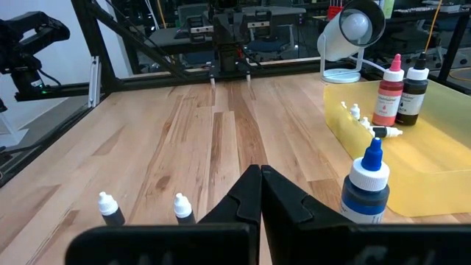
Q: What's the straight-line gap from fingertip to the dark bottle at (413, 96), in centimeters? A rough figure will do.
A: 40 cm
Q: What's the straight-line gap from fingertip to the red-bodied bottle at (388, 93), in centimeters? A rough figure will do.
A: 38 cm
